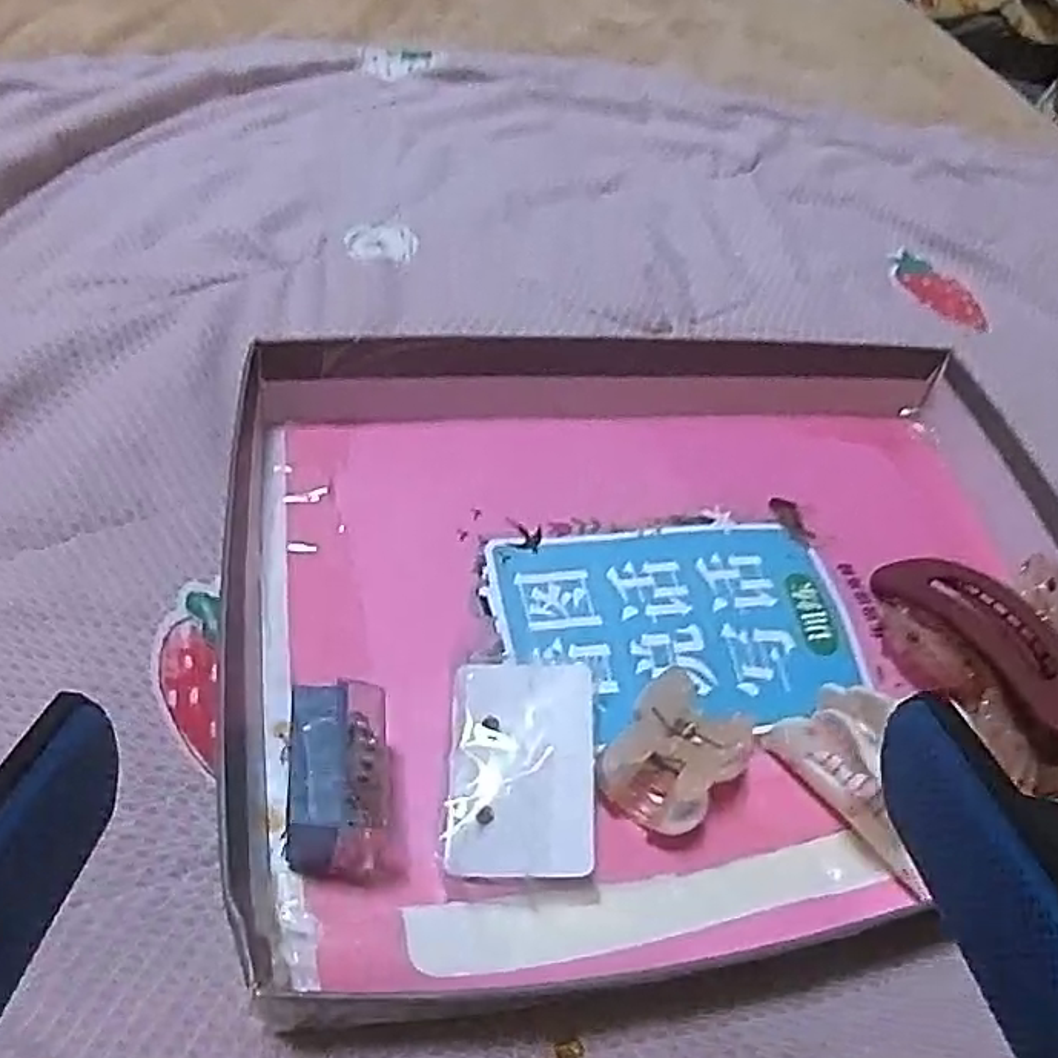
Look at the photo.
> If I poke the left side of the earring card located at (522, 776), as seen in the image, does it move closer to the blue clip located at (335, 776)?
No.
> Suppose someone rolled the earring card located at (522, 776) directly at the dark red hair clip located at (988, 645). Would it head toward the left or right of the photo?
Right.
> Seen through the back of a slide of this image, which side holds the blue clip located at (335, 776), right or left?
Right.
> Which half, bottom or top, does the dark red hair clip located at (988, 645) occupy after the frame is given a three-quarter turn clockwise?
Top.
